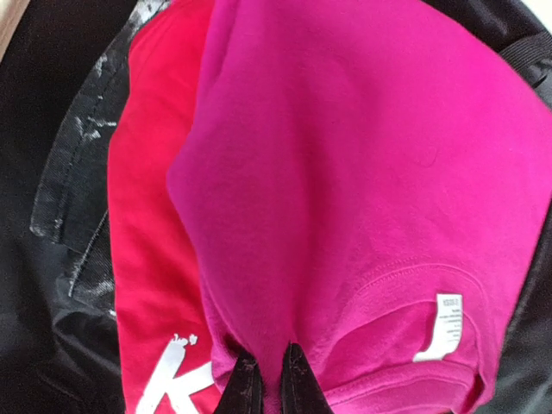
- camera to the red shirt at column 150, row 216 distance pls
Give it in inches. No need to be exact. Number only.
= 5
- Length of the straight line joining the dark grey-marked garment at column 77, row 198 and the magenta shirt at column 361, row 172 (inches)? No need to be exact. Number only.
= 6
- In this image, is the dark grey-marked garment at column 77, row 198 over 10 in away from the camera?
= nope
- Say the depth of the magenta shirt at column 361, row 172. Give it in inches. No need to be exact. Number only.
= 5
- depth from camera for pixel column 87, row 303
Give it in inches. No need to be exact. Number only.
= 5
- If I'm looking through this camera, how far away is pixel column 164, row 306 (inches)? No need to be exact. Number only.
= 5
